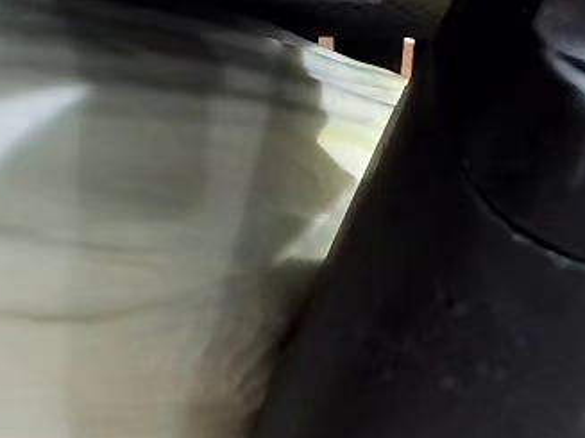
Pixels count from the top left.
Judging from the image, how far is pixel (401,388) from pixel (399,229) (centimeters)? 1.6 cm
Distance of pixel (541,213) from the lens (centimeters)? 4.3 cm
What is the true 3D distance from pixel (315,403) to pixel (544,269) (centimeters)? 3.0 cm
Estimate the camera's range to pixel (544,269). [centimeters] 4.4 cm
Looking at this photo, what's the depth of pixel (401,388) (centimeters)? 5.2 cm
